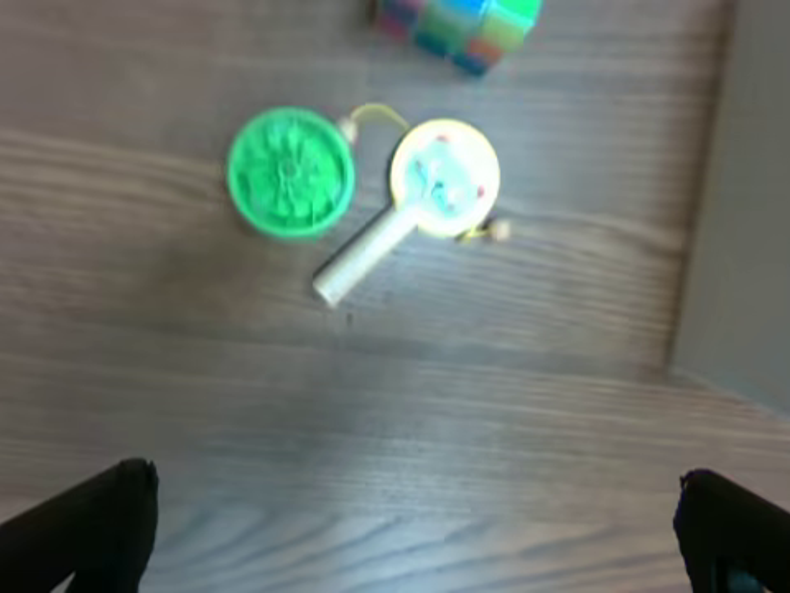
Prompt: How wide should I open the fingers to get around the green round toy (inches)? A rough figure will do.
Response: It measures about 2 inches.

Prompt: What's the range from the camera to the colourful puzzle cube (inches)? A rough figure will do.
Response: Maybe 8 inches.

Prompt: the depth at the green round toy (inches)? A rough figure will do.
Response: Roughly 9 inches.

